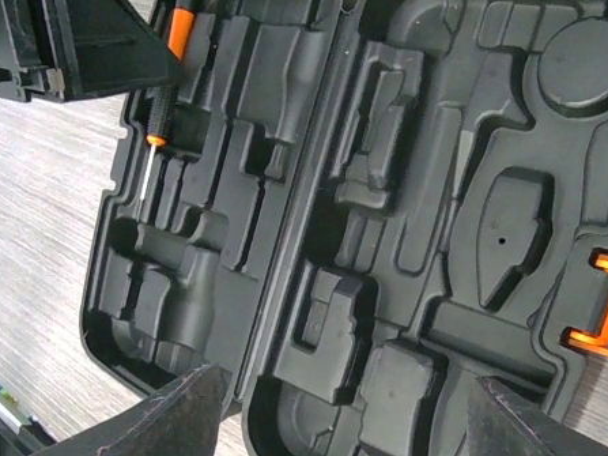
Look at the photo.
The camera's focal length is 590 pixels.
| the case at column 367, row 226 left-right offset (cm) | right 1 |
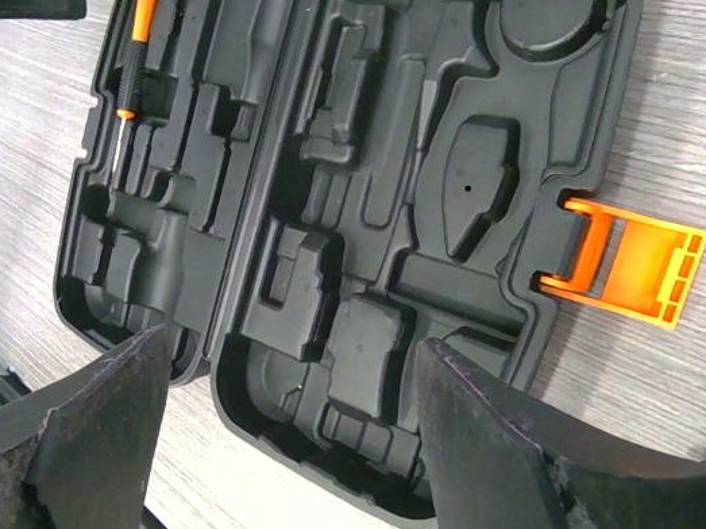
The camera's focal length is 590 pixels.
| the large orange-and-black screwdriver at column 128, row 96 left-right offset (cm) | left 10 |
